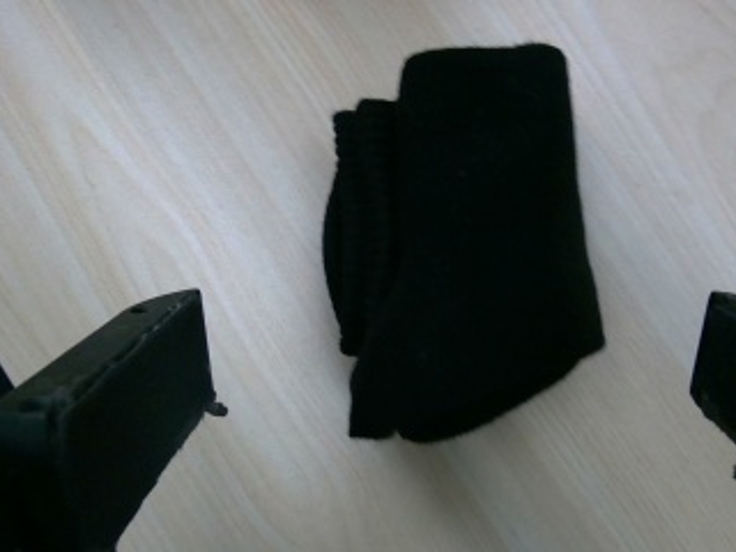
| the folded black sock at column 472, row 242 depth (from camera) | 12.1 centimetres. |
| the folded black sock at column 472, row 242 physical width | 7.7 centimetres. |
